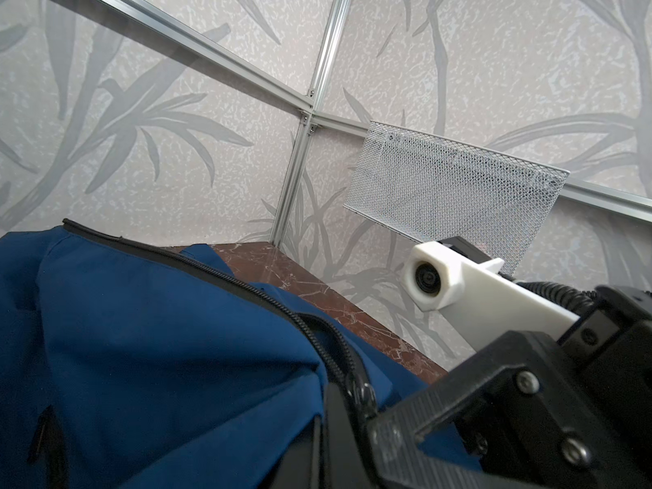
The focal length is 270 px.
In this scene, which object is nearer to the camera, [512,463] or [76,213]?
[512,463]

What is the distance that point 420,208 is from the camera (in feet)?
1.991

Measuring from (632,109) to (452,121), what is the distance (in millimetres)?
265

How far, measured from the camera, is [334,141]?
75.6cm

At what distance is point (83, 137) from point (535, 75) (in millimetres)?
801

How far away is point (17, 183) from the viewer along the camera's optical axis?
416 millimetres

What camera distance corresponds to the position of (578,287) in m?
0.484

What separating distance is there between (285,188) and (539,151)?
61.4 cm

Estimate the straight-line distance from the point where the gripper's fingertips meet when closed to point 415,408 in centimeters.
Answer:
3.3

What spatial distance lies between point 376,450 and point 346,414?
0.063 ft

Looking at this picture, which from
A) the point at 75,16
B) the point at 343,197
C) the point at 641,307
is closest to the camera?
the point at 641,307

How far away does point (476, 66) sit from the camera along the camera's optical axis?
1.824ft

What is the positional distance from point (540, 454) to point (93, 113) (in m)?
0.645

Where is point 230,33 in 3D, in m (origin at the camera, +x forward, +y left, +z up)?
(0.559, 0.198, 0.406)

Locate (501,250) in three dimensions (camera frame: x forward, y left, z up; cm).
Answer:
(51.0, -32.4, -0.9)

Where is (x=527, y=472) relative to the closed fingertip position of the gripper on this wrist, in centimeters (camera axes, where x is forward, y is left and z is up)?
(0.4, -7.3, -2.5)

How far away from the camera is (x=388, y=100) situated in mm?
667

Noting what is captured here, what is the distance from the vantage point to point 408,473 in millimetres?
80

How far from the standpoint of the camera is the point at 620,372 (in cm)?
9.2

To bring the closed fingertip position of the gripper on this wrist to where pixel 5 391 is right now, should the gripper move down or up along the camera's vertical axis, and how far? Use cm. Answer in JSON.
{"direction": "down", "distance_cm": 5.8}

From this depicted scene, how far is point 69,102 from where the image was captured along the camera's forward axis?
16.76 inches

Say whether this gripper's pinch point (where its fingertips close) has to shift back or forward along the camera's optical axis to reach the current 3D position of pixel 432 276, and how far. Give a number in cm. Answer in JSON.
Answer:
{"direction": "forward", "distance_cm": 7.4}

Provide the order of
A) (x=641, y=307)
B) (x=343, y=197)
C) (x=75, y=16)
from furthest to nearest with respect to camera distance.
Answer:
(x=343, y=197)
(x=75, y=16)
(x=641, y=307)

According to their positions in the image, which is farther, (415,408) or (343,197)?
(343,197)

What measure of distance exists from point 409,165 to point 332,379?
576 mm

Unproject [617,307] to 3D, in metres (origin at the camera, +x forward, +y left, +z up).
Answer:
(0.098, -0.103, -0.021)
